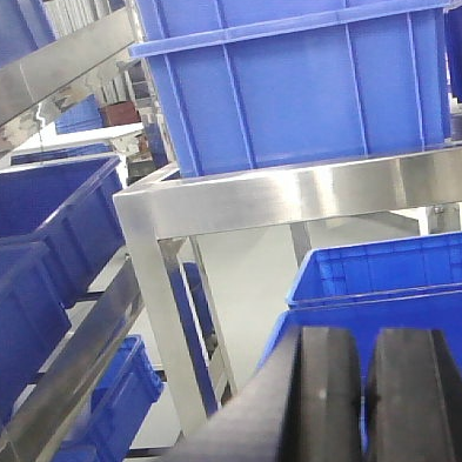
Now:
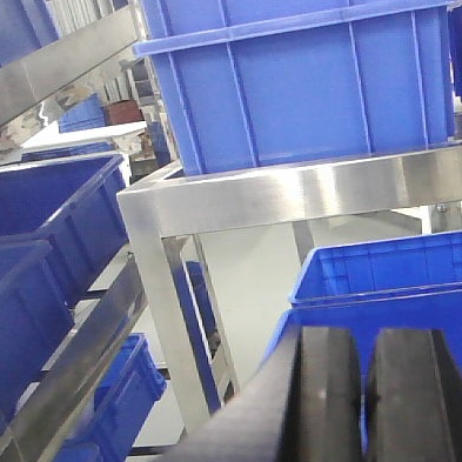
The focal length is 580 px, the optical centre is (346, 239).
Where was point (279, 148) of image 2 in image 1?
[276, 150]
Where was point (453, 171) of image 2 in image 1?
[450, 172]
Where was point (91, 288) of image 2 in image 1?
[88, 290]
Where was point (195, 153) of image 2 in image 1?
[192, 154]
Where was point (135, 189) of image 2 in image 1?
[131, 191]
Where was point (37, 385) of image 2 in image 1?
[33, 386]
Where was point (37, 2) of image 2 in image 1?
[33, 4]
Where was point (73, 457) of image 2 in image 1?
[70, 459]
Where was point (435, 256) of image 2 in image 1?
[433, 257]
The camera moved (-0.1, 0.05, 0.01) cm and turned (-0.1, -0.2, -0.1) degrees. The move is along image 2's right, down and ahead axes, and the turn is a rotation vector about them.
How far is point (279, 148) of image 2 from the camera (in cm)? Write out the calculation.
Same point in image 1: (276, 150)
Lens distortion: small
Corrected for the turn = (276, 150) rotated by (0.1, 0.2, 0.1) degrees = (278, 149)
Shift in x = 278 − 279 = -1 px, too small to triangulate
Depth ≈ 67.2 cm
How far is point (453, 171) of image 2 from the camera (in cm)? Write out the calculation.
Same point in image 1: (450, 172)
Lens distortion: small
Corrected for the turn = (450, 172) rotated by (0.1, 0.2, 0.1) degrees = (452, 171)
Shift in x = 452 − 453 = -1 px, too small to triangulate
Depth ≈ 62.0 cm
